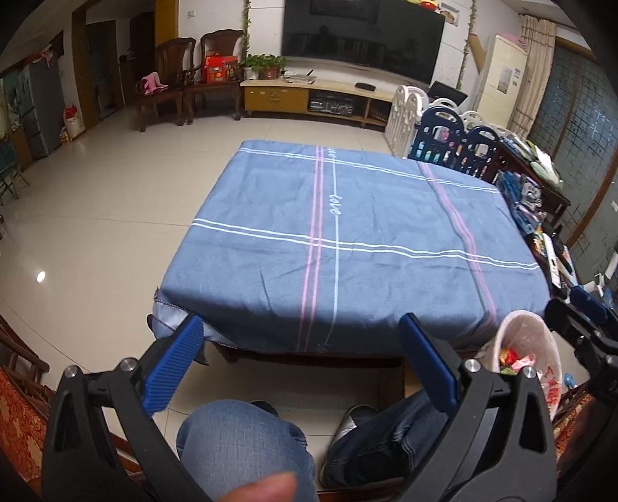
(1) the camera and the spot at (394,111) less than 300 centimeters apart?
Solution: yes
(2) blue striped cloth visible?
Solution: yes
